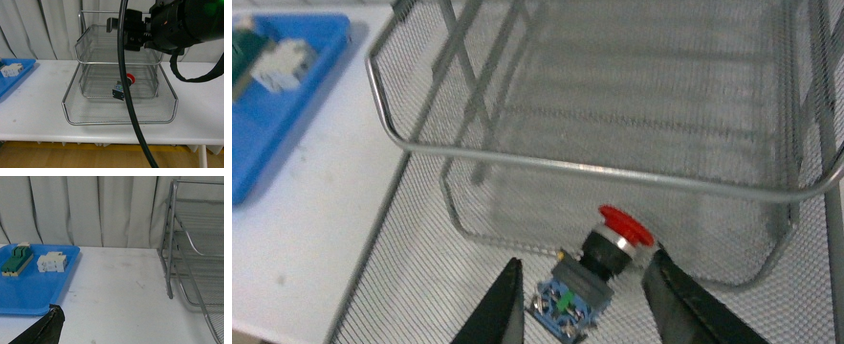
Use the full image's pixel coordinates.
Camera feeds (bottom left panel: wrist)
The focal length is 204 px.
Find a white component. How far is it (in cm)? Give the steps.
Position in the image: (52, 262)
Edge pixels: (37, 262), (66, 262)
Size in the image = 66 - 37 = 29 px
Actual size ~ 8.3 cm
Depth = focal length * actual size / size in the image = 204 * 8.3 / 29 = 58.4 cm
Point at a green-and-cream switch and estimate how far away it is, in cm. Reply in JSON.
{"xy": [16, 259], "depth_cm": 60.6}
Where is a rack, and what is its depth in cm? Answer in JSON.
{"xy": [169, 243], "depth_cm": 52.1}
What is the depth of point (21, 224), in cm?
70.0
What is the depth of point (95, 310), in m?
0.471
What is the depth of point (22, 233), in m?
0.720
